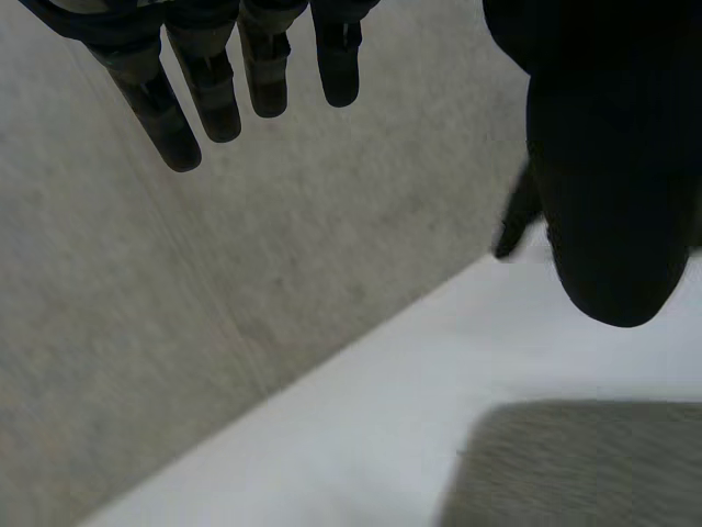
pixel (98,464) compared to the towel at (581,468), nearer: towel at (581,468)
